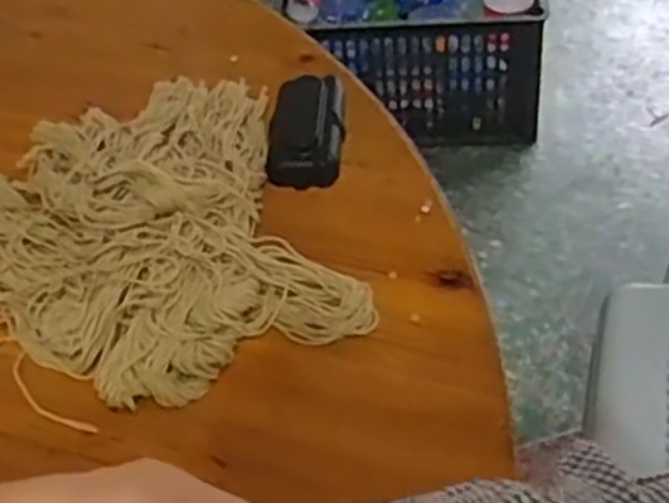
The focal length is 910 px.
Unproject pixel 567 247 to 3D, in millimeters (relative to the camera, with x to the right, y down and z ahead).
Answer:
(406, -7, 1579)

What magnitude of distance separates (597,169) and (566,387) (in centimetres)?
50.2

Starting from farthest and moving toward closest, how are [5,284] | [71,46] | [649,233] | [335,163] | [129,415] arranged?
[649,233]
[71,46]
[335,163]
[5,284]
[129,415]

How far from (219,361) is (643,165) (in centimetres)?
134.5

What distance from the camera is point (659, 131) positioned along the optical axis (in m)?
1.771

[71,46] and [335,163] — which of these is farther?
[71,46]

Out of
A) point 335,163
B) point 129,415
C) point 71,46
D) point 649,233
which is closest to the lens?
point 129,415

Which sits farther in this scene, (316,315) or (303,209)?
(303,209)

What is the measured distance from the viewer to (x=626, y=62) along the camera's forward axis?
1.902 m

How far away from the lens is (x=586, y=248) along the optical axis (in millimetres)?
1571

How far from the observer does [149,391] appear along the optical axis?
511 mm

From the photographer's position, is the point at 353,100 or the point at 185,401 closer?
the point at 185,401

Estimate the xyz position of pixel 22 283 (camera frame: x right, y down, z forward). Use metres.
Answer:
(-0.194, 0.020, 0.564)

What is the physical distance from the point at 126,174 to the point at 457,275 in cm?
21.0

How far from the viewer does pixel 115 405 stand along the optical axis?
510 millimetres

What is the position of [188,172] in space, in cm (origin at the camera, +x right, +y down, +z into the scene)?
(-9.3, -5.1, 57.8)

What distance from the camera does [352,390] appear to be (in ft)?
1.683

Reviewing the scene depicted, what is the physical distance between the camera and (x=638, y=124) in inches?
70.78

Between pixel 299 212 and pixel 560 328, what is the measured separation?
3.141ft

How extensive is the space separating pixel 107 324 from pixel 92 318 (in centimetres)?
1.3

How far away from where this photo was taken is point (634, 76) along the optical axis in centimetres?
188.4

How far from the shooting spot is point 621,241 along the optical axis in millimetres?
1577

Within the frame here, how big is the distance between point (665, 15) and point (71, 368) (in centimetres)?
181.2
